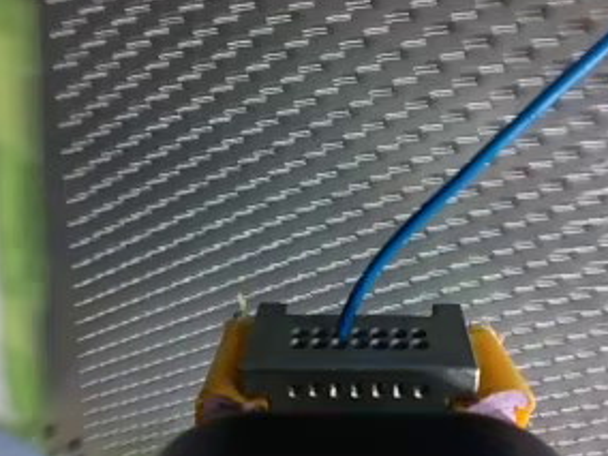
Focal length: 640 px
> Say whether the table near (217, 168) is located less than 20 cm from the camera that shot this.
No.
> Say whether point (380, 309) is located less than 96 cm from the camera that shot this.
Yes.
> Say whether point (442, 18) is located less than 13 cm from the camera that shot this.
No.
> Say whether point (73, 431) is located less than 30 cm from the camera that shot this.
No.
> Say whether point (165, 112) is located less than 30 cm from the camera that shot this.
No.
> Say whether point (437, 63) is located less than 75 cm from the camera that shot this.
Yes.
